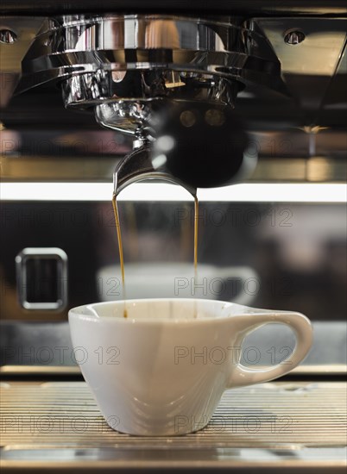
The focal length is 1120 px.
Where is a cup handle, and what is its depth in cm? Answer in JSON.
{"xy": [285, 364], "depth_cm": 48.9}
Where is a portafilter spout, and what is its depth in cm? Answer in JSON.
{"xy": [141, 171], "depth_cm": 53.9}
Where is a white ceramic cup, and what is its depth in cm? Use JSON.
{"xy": [171, 358], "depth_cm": 46.6}
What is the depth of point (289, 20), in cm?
47.9
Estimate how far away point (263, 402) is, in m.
0.522
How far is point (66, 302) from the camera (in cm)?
57.6
